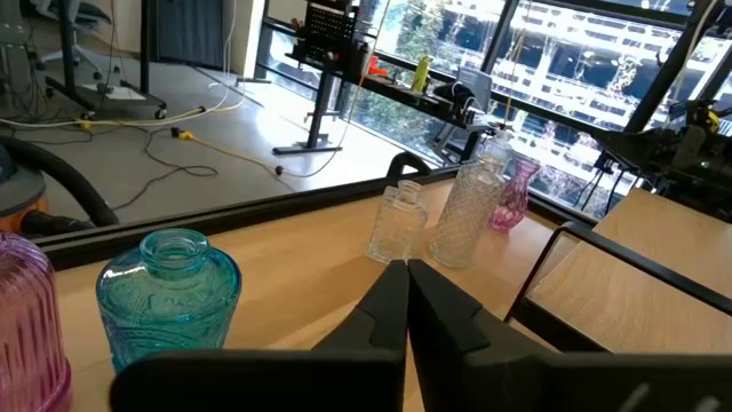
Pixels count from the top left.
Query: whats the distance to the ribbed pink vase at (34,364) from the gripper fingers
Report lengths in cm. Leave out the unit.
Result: 18.4
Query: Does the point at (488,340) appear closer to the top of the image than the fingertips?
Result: no
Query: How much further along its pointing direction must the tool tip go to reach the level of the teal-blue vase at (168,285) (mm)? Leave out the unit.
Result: 67
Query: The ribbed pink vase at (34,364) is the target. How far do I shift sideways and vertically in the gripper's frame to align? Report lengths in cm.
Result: left: 16.6, down: 7.0
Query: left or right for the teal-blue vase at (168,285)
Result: left
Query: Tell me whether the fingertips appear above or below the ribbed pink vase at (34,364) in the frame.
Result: above
